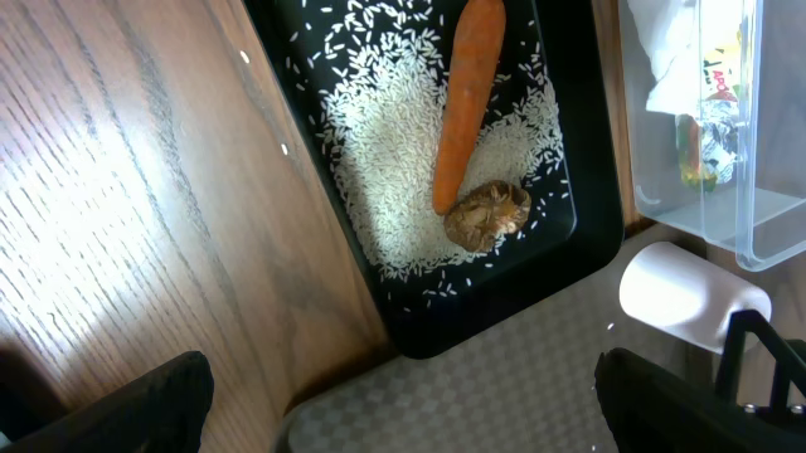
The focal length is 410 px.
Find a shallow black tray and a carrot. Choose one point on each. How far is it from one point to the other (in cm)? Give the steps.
Shallow black tray: at (572, 246), depth ≈ 32.9 cm
Carrot: at (482, 20), depth ≈ 23.4 cm
Difference in the image plane ≈ 16.1 cm
Depth difference = 32.9 - 23.4 = 9.5 cm
Straight-line distance = sqrt(difference in the image plane^2 + depth difference^2) = sqrt(16.1^2 + 9.5^2) = 18.7 cm
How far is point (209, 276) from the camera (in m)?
0.257
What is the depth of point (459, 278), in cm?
31.1
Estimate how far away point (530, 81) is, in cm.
28.1
